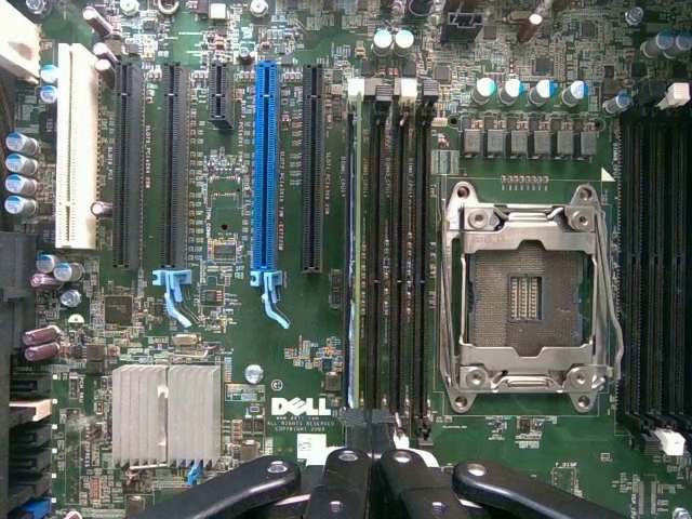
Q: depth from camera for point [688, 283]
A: 19.3 centimeters.
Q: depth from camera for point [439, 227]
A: 19.2 centimeters.
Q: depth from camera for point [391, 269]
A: 19.1 centimeters.
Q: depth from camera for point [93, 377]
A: 19.2 centimeters.
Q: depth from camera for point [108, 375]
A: 19.2 centimeters.
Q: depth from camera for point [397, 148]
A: 19.1 centimeters.
